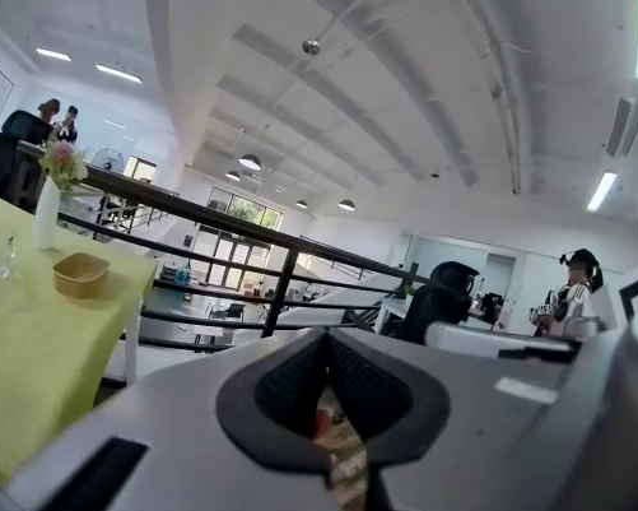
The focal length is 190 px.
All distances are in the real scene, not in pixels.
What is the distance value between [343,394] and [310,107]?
4572mm

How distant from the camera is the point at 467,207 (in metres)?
3.943

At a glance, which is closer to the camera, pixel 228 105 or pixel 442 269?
pixel 442 269

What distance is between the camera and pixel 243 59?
224.3cm

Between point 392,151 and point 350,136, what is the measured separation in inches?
41.68

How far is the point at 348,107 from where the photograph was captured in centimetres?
301.5

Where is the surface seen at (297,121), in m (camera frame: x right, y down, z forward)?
(-0.523, -3.174, 3.914)

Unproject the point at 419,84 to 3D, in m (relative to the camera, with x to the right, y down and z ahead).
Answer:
(1.495, -2.457, 1.977)

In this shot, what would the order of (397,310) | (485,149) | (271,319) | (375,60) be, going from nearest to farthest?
(271,319)
(397,310)
(375,60)
(485,149)

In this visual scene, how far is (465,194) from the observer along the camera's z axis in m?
3.980

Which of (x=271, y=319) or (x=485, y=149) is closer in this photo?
(x=271, y=319)

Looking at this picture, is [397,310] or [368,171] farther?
[368,171]

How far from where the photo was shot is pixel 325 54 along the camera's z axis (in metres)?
1.956

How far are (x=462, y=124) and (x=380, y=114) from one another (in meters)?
1.526

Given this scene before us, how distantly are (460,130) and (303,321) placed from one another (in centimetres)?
434.6

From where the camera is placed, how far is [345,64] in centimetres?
207.5

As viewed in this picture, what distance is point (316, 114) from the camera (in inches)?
138.63

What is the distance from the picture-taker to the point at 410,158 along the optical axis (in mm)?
4067

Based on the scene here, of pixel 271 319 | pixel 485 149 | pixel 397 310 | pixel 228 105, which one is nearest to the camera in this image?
pixel 271 319

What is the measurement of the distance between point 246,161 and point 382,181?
417.0cm

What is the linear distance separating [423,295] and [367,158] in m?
4.828

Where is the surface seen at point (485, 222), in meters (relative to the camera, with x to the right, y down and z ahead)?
(3.909, -0.678, 3.628)

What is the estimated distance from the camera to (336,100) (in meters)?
2.857
